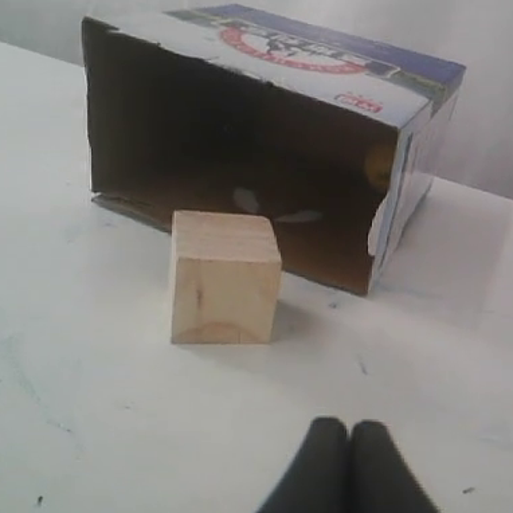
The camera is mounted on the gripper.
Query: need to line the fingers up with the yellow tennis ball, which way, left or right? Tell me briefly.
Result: Right for the yellow tennis ball.
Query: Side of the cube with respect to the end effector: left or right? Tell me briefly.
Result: The cube? left.
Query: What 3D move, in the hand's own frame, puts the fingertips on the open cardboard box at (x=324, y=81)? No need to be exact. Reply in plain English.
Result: 12 mm left, 50 mm up and 383 mm forward from the fingertips.
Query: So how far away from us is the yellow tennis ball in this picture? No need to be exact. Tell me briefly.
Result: I'd say 429 mm.
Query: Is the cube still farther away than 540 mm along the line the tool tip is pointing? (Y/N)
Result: N.
